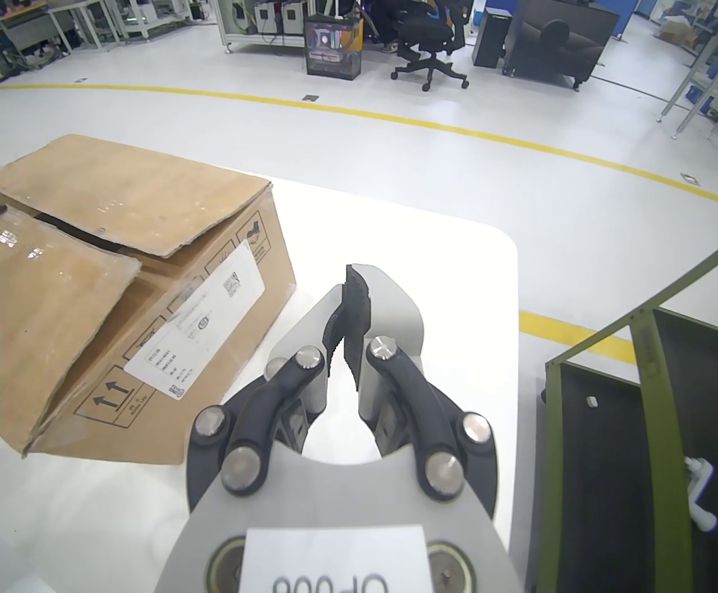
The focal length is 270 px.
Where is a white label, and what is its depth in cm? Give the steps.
Pixel: (194, 324)
Endpoints: (149, 385), (258, 269)
Size in pixels = √((258 − 149)² + (385 − 269)²) = 159 px
True size ≈ 12.7 cm
Distance from the camera = focal length × true size ÷ size in pixels = 270 × 12.7 ÷ 159 = 21.6 cm
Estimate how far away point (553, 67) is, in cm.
227.2
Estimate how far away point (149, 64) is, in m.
2.73
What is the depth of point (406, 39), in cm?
217.0
